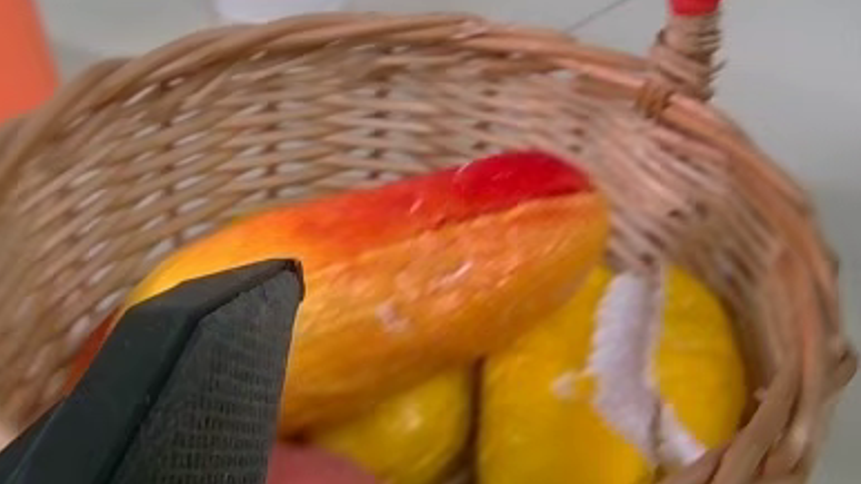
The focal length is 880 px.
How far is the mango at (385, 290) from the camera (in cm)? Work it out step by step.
Actual size ~ 5.0 cm
Opposite edges: (340, 195), (428, 378)
Size in the image = sqrt((428 - 340)**2 + (378 - 195)**2) = 203 px
Distance from the camera = focal length * actual size / size in the image = 880 * 5.0 / 203 = 21.7 cm
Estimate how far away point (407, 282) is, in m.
0.20
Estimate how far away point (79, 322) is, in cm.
24.3
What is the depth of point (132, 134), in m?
0.24
